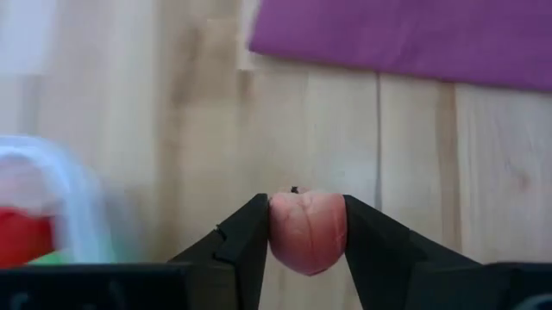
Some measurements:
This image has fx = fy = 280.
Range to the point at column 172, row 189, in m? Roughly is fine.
Approximately 0.19 m
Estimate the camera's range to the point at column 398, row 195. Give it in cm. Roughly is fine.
Approximately 17 cm
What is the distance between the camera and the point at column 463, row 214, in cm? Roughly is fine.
Approximately 16 cm
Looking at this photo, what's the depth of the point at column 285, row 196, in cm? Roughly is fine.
Approximately 10 cm
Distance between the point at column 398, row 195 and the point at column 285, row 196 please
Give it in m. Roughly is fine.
Approximately 0.09 m
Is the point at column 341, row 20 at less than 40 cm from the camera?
Yes
